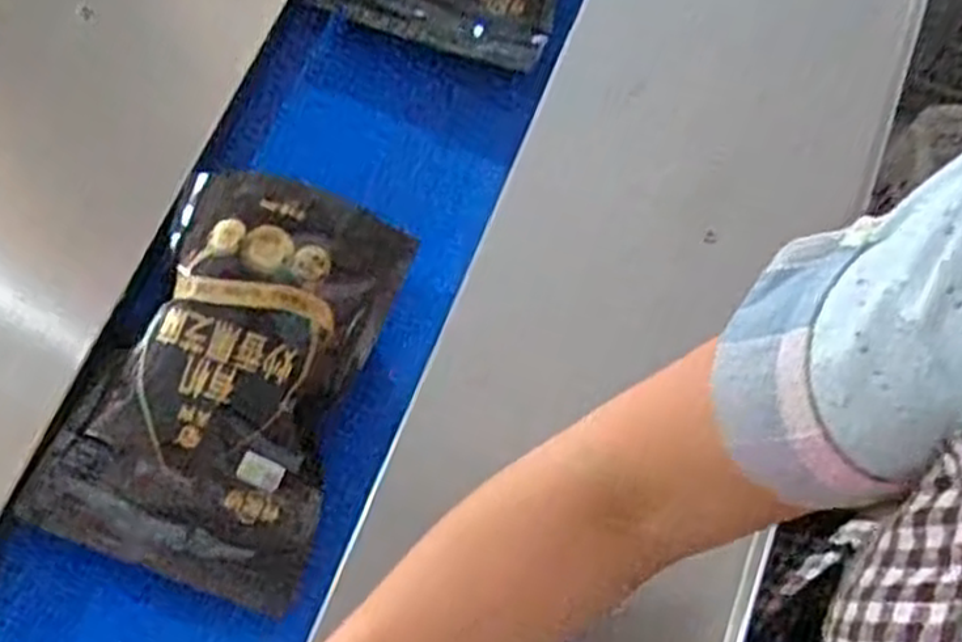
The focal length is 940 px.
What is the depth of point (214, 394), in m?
0.564
